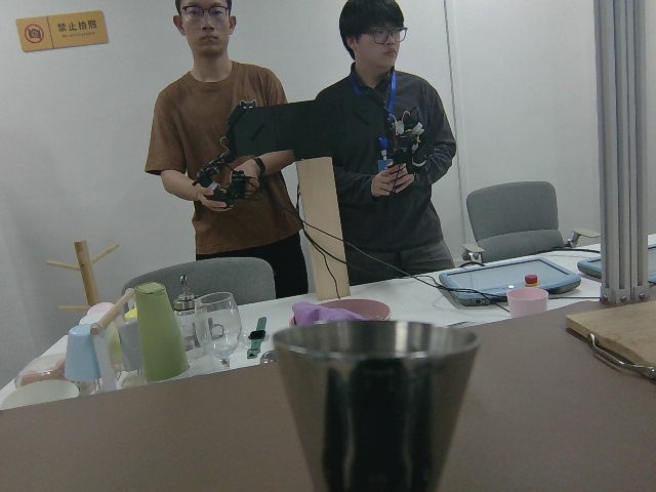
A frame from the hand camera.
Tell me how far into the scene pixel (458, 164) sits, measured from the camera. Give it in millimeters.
2690

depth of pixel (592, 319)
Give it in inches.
26.6

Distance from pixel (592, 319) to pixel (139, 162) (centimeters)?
226.7

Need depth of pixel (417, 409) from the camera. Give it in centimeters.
19.2

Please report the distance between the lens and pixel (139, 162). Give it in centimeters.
242.8

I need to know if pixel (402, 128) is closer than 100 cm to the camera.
no

